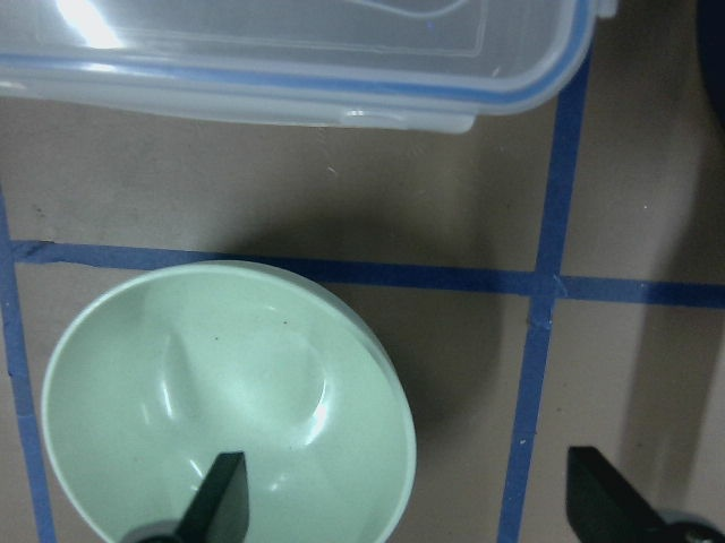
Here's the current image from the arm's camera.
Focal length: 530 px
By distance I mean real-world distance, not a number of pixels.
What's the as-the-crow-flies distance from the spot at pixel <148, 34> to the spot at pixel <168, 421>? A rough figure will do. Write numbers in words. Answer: sixteen centimetres
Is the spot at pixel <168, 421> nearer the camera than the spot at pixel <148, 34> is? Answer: nope
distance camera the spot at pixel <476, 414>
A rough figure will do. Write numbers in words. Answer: twenty-three centimetres
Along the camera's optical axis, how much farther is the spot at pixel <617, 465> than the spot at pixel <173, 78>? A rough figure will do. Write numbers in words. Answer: ten centimetres
